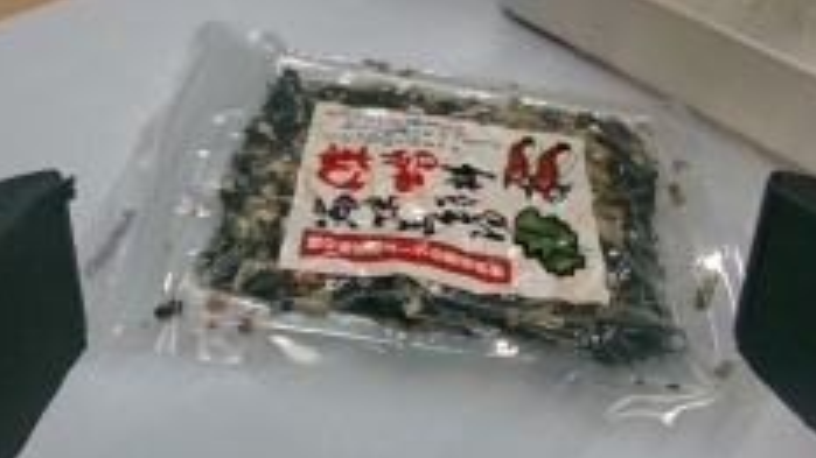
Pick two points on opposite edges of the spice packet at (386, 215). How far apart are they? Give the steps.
Physical size ~ 25.0 cm
Edge pixels: (121, 183), (733, 258)
Size in pixels = sqrt((733 - 121)**2 + (258 - 183)**2) = 617 px
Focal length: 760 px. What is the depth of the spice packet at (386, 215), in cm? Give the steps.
Depth = focal length * physical size / size in pixels = 760 * 25.0 / 617 = 30.8 cm
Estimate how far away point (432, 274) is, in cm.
27.1
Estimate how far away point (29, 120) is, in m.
0.336
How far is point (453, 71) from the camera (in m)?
0.388
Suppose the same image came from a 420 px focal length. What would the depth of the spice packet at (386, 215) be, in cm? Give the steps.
Depth = focal length * physical size / size in pixels = 420 * 25.0 / 617 = 17.0 cm
